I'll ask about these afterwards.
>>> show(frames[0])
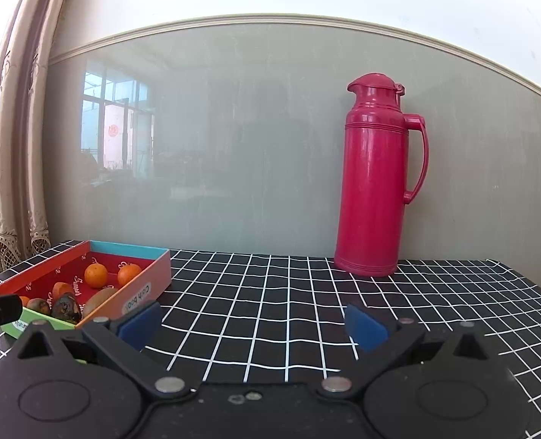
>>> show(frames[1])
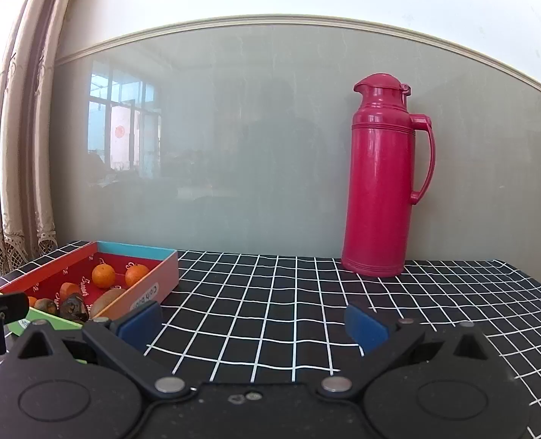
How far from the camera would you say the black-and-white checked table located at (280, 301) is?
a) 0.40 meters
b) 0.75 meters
a) 0.40 meters
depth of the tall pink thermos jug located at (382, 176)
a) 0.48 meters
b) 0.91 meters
a) 0.48 meters
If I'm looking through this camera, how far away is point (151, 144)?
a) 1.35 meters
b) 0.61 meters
b) 0.61 meters
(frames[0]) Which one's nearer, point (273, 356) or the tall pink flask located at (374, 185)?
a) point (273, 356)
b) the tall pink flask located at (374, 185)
a) point (273, 356)
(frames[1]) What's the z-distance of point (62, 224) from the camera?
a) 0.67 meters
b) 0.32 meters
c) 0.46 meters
a) 0.67 meters
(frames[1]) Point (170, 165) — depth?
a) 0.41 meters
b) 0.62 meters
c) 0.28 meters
b) 0.62 meters
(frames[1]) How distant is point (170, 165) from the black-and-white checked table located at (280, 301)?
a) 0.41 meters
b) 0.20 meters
a) 0.41 meters
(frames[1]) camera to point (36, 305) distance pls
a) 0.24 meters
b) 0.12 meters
a) 0.24 meters
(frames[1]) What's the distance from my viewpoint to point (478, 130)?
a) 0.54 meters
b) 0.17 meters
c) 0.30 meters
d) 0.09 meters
a) 0.54 meters
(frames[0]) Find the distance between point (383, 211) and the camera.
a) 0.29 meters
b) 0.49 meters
b) 0.49 meters
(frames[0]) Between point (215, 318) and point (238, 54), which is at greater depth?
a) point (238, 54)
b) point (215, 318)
a) point (238, 54)
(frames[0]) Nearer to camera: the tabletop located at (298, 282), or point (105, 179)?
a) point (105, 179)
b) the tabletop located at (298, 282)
b) the tabletop located at (298, 282)
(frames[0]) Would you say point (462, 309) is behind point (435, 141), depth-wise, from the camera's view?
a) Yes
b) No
b) No
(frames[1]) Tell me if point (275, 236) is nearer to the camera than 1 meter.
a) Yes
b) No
a) Yes
